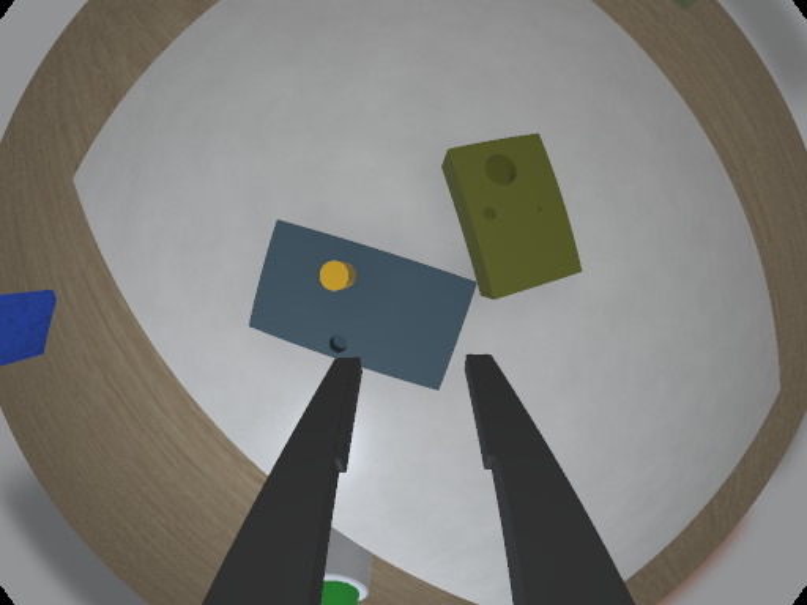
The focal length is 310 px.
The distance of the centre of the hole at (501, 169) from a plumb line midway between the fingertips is 6 inches.
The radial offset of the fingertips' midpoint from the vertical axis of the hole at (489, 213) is 4 inches.
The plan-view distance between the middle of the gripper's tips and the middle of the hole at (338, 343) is 3 inches.
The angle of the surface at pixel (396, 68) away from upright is 90°.
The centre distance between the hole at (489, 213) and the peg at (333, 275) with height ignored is 5 inches.
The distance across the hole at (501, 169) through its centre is 1 inch.
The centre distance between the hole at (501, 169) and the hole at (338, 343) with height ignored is 8 inches.
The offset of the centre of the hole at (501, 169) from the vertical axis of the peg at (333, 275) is 6 inches.
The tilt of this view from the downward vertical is 6°.
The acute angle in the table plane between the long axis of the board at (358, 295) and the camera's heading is 72°.
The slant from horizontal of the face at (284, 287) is 0°.
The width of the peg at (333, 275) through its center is 1 inch.
